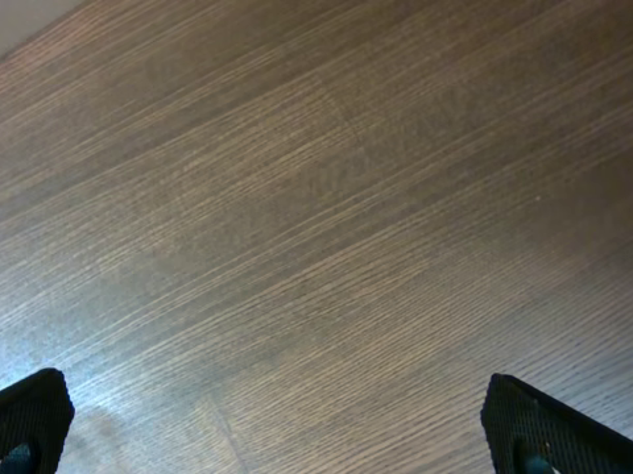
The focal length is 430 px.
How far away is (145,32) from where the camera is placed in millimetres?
297

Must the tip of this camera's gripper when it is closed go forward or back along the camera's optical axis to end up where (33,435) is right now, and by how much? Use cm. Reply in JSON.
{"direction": "back", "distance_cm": 1.8}

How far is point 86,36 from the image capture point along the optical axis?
0.297 m

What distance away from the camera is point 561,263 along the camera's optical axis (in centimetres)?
28.3

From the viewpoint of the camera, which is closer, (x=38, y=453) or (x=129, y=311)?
(x=38, y=453)

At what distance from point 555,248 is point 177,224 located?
0.245 metres

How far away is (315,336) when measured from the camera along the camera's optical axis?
278mm

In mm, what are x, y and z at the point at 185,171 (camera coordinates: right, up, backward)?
(-91, 45, -288)

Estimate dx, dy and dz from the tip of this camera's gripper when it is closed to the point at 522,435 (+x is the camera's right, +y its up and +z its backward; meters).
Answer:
(0.048, -0.003, 0.010)

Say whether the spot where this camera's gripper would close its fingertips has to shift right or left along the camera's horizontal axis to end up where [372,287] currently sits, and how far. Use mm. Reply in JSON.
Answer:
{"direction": "right", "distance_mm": 45}

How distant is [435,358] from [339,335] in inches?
2.43

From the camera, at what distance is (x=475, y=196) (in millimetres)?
286

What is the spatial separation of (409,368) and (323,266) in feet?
0.274

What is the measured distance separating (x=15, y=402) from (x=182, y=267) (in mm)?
214

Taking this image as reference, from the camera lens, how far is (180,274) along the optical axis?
0.281m

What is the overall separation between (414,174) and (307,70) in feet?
0.334

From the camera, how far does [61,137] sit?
290mm

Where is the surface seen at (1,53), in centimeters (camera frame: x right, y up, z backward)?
(-23.4, 13.7, -29.4)

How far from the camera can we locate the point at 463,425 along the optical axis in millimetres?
274

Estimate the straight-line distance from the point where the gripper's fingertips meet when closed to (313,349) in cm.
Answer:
18.7

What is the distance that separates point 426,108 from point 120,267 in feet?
0.764

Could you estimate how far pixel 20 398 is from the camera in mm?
73

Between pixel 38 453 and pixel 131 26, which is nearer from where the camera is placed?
pixel 38 453

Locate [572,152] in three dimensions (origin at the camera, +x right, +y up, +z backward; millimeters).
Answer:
(163, 55, -289)

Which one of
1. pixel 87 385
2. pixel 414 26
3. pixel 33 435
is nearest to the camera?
pixel 33 435

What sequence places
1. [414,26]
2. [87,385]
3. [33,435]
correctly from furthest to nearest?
[414,26]
[87,385]
[33,435]

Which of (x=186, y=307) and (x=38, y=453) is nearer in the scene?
(x=38, y=453)
